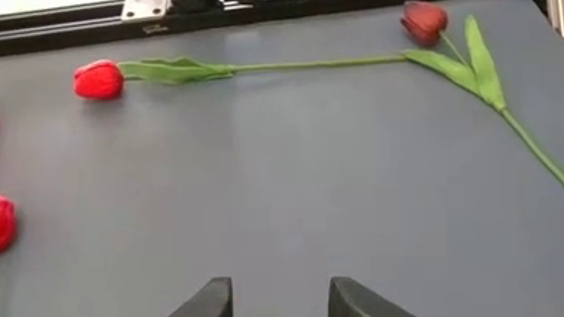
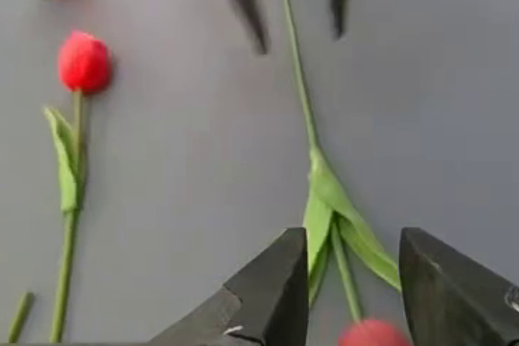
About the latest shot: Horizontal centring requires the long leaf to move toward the right.
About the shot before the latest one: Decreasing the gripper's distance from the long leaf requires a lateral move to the right.
